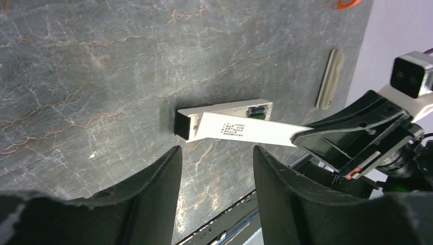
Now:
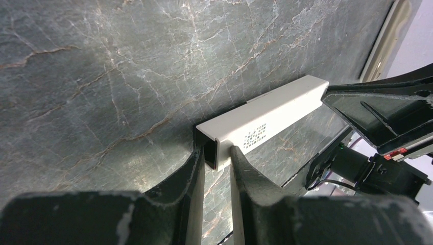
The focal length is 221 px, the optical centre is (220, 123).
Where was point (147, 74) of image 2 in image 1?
[173, 60]
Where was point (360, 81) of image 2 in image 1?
[317, 108]
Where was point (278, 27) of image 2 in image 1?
[246, 50]
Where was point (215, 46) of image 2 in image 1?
[209, 53]
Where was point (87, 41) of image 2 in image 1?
[150, 36]
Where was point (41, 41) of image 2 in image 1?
[133, 31]
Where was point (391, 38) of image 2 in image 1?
[333, 75]
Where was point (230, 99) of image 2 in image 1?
[217, 90]
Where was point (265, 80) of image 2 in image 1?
[239, 83]
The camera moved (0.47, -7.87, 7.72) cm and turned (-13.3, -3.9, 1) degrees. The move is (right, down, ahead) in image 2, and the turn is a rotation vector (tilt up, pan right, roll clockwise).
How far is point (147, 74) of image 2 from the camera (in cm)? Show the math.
Match in image 1: (173, 60)
Lens distortion: small
Without the rotation = (173, 60) rotated by (13.3, 3.9, -1) degrees = (183, 2)
Shift in y = 2 - 74 = -72 px
Pixels from centre = 2 - 123 = -121 px
Depth = (focal length * move down - pixels from centre * move ahead) / shift = (221 * (-7.87) - (-121) * 7.72) / (-72) = (-1739.27 - (-934.12)) / (-72) = -805.15 / (-72) = 11.2 cm
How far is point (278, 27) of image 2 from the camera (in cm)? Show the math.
Match in image 1: (246, 50)
Lens distortion: small
Without the rotation = (246, 50) rotated by (13.3, 3.9, -1) degrees = (263, -15)
Shift in y = -15 - 27 = -42 px
Pixels from centre = -15 - 123 = -138 px
Depth = (focal length * move down - pixels from centre * move ahead) / shift = (221 * (-7.87) - (-138) * 7.72) / (-42) = (-1739.27 - (-1065.36)) / (-42) = -673.91 / (-42) = 16.0 cm
